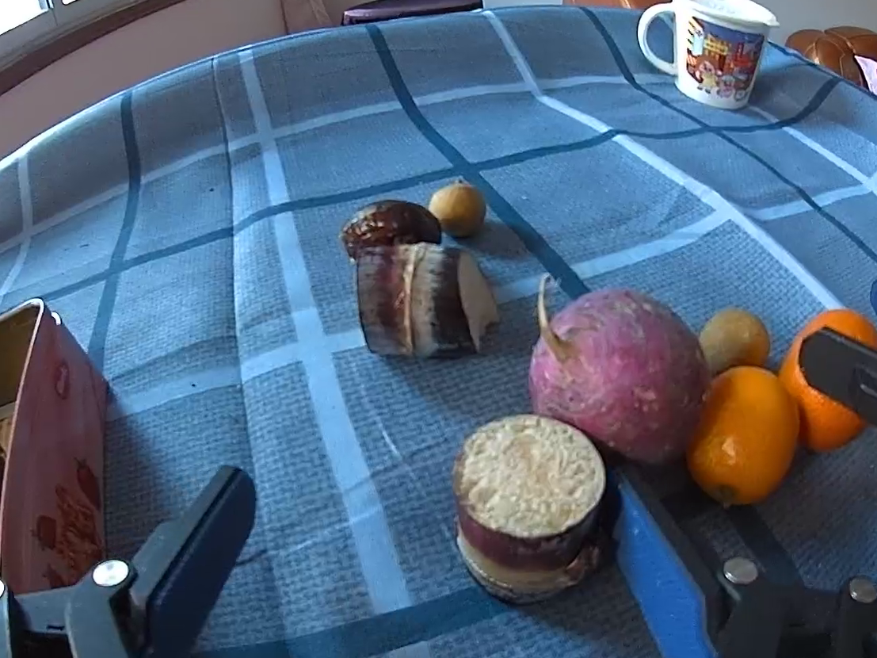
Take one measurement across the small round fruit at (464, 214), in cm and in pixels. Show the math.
True span ≈ 2.5 cm
Endpoints: (444, 186), (476, 231)
Apparent span = √((476 − 444)² + (231 − 186)²) = 55 px
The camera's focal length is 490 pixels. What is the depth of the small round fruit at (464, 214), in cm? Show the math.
Depth = focal length × true span ÷ apparent span = 490 × 2.5 ÷ 55 = 22.3 cm
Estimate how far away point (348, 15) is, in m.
1.638
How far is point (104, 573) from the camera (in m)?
0.064
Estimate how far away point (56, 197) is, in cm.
28.3
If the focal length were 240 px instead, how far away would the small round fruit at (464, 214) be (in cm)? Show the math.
Depth = focal length × true span ÷ apparent span = 240 × 2.5 ÷ 55 = 10.9 cm
